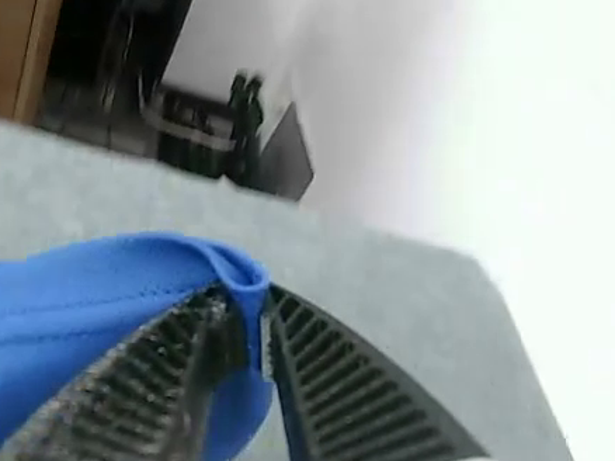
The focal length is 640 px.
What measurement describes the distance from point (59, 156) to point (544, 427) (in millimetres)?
494

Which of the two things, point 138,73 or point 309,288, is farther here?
point 138,73

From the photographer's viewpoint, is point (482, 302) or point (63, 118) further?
point (63, 118)

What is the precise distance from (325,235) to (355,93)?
1.901 feet

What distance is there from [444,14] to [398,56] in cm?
12.0

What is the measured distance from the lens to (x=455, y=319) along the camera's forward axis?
63.2 cm

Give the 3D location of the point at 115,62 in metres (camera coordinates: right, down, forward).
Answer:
(-0.488, -0.427, 1.585)

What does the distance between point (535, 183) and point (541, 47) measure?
0.16 meters

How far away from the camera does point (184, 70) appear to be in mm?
1620

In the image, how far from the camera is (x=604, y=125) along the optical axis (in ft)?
2.13

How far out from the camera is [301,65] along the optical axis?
4.617 feet

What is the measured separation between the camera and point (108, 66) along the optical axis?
1590 mm

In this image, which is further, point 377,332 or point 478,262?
point 478,262

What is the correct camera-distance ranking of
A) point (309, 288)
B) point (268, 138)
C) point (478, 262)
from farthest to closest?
1. point (268, 138)
2. point (478, 262)
3. point (309, 288)

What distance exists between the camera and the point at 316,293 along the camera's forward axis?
1.906 feet

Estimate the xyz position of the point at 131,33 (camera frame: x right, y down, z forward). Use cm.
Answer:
(-43.6, -48.8, 153.7)

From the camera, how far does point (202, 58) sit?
62.63 inches

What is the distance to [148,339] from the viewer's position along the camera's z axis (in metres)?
0.11

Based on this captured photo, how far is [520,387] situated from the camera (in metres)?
0.61

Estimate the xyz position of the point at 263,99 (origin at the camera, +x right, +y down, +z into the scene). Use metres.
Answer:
(-0.113, -0.336, 1.607)

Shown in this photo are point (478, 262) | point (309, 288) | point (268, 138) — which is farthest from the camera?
point (268, 138)

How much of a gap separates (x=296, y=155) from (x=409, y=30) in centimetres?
40.5

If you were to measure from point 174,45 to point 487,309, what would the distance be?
1.17 m
